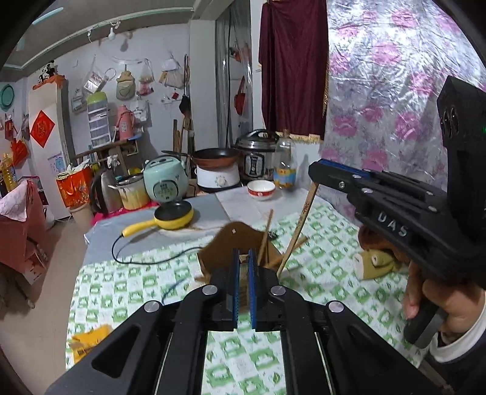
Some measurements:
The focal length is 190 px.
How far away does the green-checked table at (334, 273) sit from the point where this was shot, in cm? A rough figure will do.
approx. 44 cm
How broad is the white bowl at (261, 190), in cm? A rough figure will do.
approx. 11 cm
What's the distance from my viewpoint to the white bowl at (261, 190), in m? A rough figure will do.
approx. 0.79 m
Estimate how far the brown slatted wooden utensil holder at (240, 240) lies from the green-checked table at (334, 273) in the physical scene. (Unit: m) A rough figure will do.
approx. 0.29 m
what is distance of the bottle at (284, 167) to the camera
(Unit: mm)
approx. 828 mm
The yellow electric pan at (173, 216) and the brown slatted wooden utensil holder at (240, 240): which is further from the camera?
the yellow electric pan
